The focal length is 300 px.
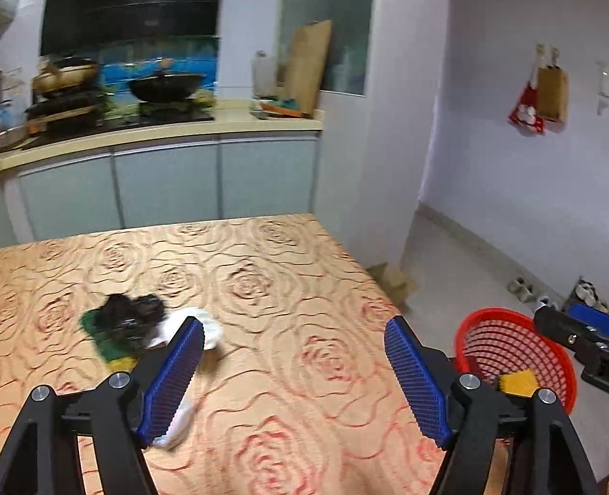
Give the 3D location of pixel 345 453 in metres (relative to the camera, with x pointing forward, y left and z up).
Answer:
(0.192, -0.034, -0.162)

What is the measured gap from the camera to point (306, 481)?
0.556 feet

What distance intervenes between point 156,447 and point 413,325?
127.3 centimetres

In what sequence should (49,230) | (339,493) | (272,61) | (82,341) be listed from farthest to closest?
1. (272,61)
2. (49,230)
3. (82,341)
4. (339,493)

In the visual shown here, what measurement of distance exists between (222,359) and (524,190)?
2.051m

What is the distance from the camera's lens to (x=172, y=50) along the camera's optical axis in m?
1.078

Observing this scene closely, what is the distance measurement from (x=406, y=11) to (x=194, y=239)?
2.993 feet

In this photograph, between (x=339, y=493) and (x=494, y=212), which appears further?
(x=494, y=212)

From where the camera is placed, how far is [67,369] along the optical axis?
0.681 ft

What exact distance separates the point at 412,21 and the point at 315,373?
3.298 ft

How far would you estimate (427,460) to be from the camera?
183 mm

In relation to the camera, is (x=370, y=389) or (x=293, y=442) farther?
(x=370, y=389)

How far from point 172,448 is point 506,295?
1.891 m

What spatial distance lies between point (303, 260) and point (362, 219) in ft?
2.107

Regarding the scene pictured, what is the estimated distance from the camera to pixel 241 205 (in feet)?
3.520

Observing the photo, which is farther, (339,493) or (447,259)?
(447,259)

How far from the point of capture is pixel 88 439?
15.8 cm

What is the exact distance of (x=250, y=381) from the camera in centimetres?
24.6

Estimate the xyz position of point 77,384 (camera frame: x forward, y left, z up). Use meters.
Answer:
(0.198, 0.213, -0.131)

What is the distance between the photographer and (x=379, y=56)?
0.731m

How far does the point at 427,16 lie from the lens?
2.328ft

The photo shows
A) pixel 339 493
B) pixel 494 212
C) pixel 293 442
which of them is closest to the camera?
pixel 339 493

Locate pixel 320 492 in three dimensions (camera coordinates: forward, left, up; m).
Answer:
(0.162, -0.014, -0.178)
